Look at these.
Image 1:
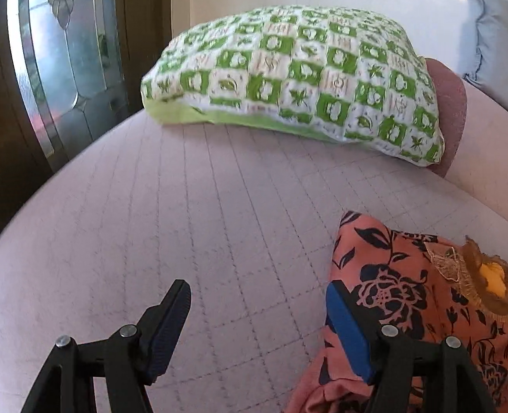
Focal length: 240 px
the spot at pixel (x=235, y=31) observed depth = 299 millimetres
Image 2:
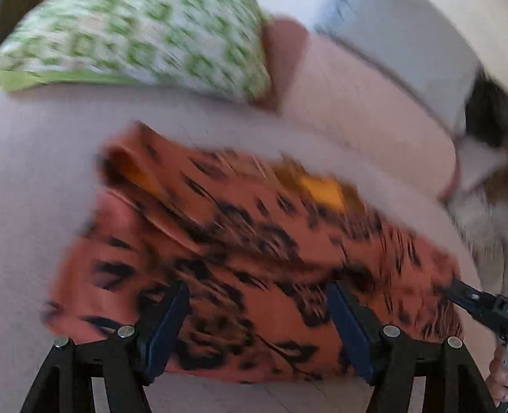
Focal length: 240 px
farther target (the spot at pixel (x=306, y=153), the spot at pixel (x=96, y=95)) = the spot at pixel (x=306, y=153)
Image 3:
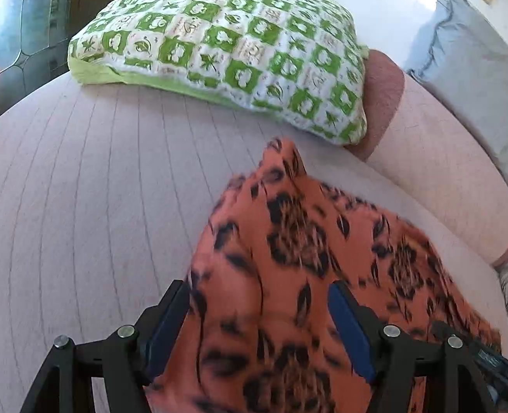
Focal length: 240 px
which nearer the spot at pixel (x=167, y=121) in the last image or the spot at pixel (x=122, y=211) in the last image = the spot at pixel (x=122, y=211) in the last image
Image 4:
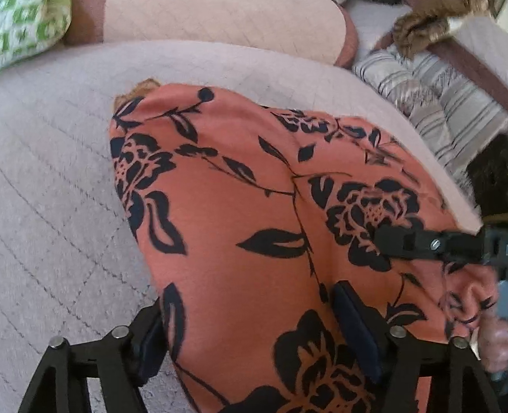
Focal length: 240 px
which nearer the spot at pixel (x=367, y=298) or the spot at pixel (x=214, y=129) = the spot at pixel (x=367, y=298)
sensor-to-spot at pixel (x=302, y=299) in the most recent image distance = 89 millimetres
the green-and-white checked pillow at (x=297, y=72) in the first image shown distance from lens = 281 millimetres
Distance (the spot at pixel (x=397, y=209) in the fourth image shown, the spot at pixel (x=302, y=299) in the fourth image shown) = 104 millimetres
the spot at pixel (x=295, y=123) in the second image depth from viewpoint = 509 millimetres
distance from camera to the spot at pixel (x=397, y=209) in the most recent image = 144 millimetres
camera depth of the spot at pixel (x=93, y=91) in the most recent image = 200 millimetres
